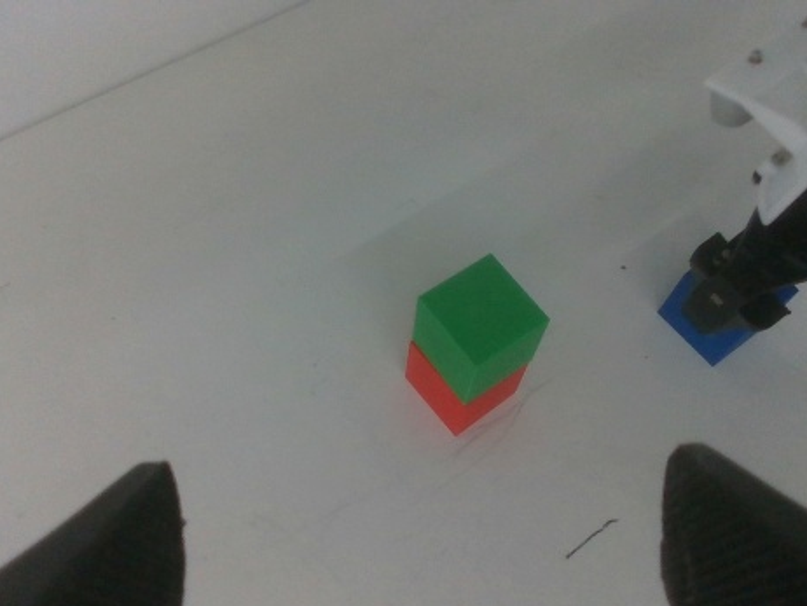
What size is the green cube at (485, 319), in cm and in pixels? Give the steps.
Physical size ≈ 6.1 cm
Endpoints: (432, 361), (523, 291)
Size in the image = √((523 - 432)² + (361 - 291)²) = 115 px
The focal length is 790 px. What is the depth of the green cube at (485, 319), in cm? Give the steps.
Distance = focal length · physical size / size in the image = 790 · 6.1 / 115 = 41.9 cm
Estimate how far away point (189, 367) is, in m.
0.512
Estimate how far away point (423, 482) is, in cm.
47.1
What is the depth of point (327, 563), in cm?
44.6
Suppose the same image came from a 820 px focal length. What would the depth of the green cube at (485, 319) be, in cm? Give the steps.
Distance = focal length · physical size / size in the image = 820 · 6.1 / 115 = 43.5 cm
